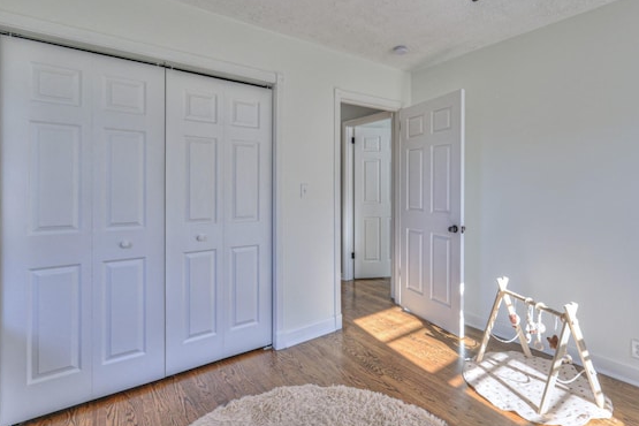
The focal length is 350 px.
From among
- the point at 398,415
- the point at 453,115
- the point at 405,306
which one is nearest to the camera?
the point at 398,415

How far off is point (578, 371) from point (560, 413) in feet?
2.18

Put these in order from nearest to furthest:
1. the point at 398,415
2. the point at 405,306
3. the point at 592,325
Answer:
the point at 398,415
the point at 592,325
the point at 405,306

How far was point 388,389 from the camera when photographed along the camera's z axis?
2158 millimetres

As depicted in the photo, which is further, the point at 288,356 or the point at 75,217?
the point at 288,356

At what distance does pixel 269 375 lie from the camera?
2.37 meters

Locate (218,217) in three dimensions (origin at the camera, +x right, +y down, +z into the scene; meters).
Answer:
(-0.71, 0.03, 2.52)

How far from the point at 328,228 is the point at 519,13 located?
211cm

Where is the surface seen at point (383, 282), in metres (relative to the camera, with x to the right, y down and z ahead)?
(0.89, 0.95, 4.77)

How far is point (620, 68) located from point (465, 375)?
7.28 ft

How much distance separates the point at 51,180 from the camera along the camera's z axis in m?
1.96

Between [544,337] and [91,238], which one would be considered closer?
[91,238]

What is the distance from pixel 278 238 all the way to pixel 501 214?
1.84m

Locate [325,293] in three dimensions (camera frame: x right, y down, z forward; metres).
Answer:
(0.06, 0.69, 3.06)

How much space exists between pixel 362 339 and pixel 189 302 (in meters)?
1.40

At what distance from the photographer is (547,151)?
254 cm

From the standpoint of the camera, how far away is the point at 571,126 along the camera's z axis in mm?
2391

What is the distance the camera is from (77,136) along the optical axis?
201cm

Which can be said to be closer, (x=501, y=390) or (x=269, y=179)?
(x=501, y=390)

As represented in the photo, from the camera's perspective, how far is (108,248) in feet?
7.01

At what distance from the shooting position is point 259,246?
2.72 meters

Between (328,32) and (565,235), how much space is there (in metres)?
2.31

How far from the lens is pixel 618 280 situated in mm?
2202
